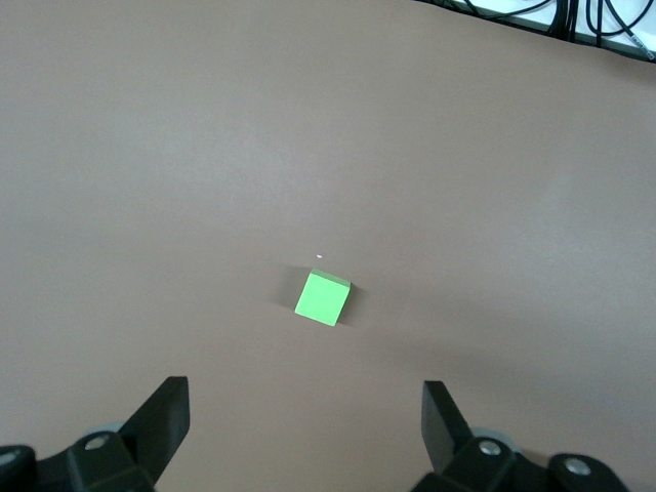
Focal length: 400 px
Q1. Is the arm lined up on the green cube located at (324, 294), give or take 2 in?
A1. yep

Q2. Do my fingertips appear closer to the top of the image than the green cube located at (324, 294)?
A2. nope

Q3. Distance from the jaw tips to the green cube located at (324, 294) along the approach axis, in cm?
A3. 38.8 cm

